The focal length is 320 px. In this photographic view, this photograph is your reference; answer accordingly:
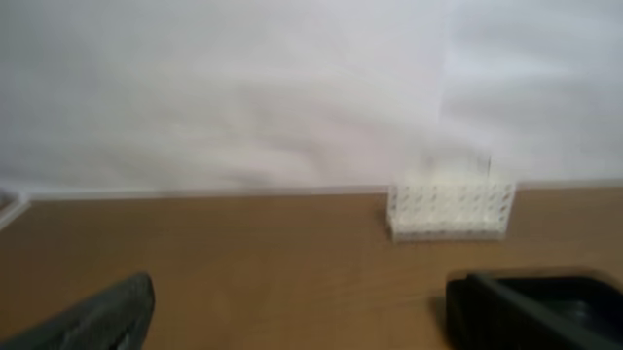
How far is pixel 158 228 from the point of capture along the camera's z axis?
1.765 ft

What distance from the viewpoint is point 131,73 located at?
0.558 metres

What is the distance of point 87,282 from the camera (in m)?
0.412

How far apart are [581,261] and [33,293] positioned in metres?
0.735

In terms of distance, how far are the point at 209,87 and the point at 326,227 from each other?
32.7 cm

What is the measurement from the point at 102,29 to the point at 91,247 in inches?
14.31

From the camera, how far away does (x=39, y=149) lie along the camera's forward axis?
608 mm

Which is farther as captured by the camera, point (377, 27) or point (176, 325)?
point (377, 27)

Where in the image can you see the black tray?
[535, 306]

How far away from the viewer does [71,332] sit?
66 mm

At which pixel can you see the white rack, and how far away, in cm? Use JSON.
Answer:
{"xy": [450, 208], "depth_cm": 47.4}

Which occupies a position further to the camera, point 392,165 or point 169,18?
point 392,165

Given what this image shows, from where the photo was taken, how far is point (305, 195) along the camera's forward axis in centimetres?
65.5

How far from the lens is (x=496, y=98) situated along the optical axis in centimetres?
60.4

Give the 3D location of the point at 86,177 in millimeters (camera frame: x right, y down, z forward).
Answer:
(-442, 4, 633)

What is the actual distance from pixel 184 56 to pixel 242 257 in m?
0.361

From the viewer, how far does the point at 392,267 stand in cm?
43.6

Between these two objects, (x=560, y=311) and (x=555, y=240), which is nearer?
(x=560, y=311)

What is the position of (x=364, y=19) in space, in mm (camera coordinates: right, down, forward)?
(104, -269, 542)
